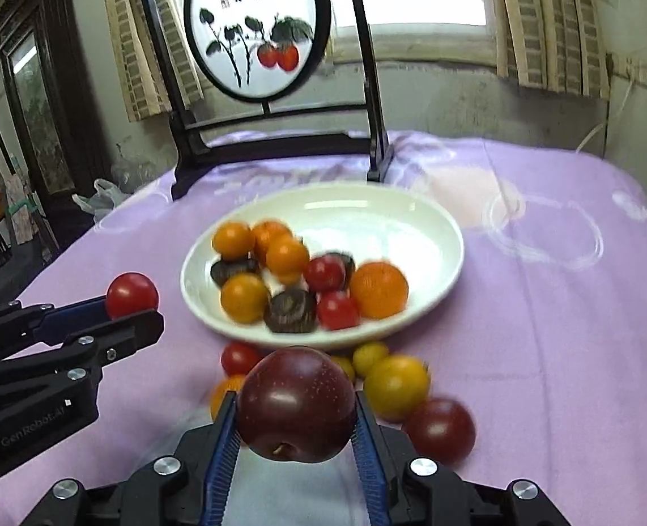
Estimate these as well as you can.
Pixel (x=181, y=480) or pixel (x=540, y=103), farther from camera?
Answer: Pixel (x=540, y=103).
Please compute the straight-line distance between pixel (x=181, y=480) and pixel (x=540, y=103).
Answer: 117.9 centimetres.
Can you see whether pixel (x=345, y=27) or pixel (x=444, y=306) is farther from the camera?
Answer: Pixel (x=345, y=27).
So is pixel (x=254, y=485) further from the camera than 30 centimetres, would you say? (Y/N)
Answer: N.
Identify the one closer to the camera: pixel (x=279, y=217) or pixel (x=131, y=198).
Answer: Pixel (x=279, y=217).
